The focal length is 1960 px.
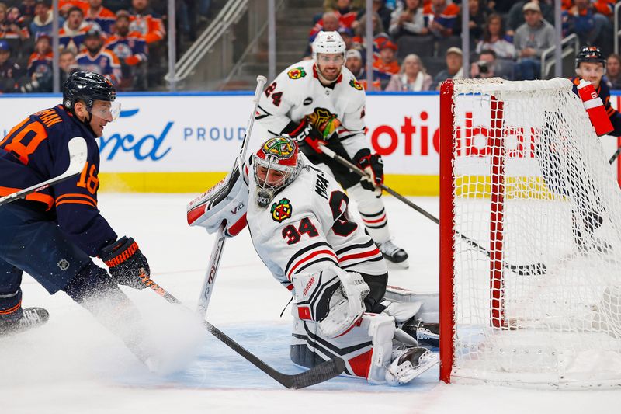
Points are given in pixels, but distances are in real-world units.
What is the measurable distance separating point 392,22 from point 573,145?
28.1 ft

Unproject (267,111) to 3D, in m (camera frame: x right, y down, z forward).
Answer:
(-0.22, -0.48, 9.87)

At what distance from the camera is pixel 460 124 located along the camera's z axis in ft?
41.1

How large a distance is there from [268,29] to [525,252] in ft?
28.8

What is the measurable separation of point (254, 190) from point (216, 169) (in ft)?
30.0

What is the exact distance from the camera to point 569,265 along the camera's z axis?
6598 millimetres

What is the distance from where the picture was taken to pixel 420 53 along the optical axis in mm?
14961

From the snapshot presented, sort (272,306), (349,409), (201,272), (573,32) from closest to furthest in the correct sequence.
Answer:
(349,409), (272,306), (201,272), (573,32)

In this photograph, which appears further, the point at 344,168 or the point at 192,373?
the point at 344,168

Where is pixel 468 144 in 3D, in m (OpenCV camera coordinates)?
(1.08, -0.42, 13.36)

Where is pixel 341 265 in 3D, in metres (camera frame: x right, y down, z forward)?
(0.10, 0.19, 6.26)

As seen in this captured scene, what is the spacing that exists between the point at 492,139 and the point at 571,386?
3.12 feet

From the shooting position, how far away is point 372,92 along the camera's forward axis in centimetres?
1476

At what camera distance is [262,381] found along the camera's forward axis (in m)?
6.07

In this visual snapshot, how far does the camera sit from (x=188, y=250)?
11.0 meters

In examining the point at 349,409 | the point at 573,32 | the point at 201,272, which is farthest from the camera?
the point at 573,32

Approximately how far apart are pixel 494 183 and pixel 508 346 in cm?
52

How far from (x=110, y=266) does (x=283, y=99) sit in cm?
388

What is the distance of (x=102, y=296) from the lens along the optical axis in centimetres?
624

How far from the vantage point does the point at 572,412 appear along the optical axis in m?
5.39

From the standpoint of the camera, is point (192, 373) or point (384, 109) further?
point (384, 109)

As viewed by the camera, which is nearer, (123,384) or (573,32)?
(123,384)

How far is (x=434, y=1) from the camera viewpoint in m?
14.9
